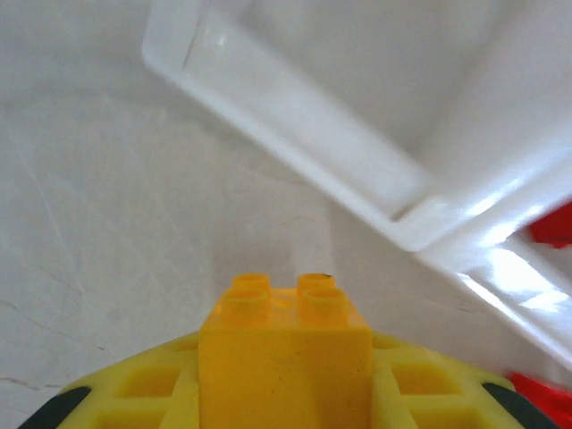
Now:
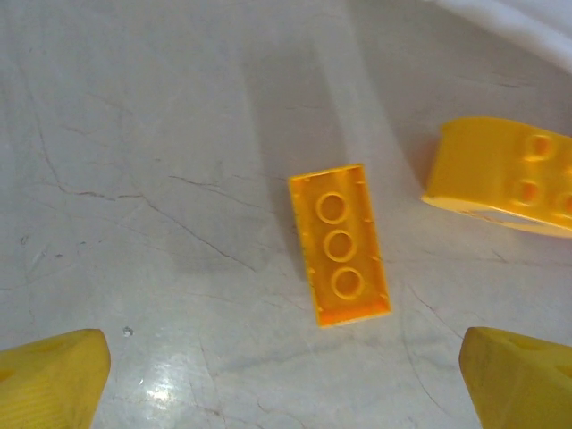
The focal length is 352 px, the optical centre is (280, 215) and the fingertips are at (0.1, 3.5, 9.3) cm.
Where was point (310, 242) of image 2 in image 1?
out of view
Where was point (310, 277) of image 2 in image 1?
out of view
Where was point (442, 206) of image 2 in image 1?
out of view
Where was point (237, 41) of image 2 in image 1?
[211, 232]
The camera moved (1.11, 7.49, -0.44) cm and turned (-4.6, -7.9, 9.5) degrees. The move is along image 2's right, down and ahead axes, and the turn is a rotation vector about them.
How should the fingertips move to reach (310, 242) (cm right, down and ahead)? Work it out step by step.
Match in image 1: out of view, so can't triangulate
Depth by eye: about 14.6 cm
Right of the camera = (x - centre x) * depth / focal length = (310 - 280) * 14.6 / 352 = 1.2 cm
Down from the camera = (y - centre y) * depth / focal length = (242 - 215) * 14.6 / 352 = 1.1 cm
Offset = (right, down, depth) - fingertips = (1.2, 1.1, 14.6) - (0.1, 3.5, 9.3) = (1.1, -2.4, 5.3) cm
Would the fingertips close on that exact spot? no
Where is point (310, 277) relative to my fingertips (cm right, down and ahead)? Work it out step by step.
Match in image 1: out of view, so can't triangulate
Depth by eye: about 14.4 cm
Right of the camera = (x - centre x) * depth / focal length = (310 - 280) * 14.4 / 352 = 1.2 cm
Down from the camera = (y - centre y) * depth / focal length = (277 - 215) * 14.4 / 352 = 2.5 cm
Offset = (right, down, depth) - fingertips = (1.2, 2.5, 14.4) - (0.1, 3.5, 9.3) = (1.1, -1.0, 5.1) cm
Would the fingertips close on that exact spot? no
